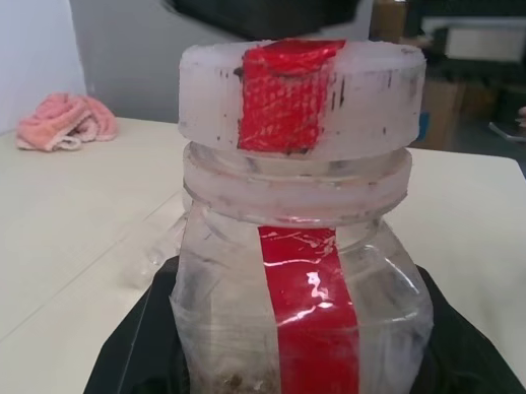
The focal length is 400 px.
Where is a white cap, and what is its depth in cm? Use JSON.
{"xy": [372, 107], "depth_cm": 5.7}
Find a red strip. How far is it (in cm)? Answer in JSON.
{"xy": [285, 73], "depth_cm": 5.5}
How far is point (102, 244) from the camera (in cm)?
37.7
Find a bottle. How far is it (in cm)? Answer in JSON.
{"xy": [302, 307], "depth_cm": 5.9}
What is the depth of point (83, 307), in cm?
30.5
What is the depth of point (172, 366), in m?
0.060
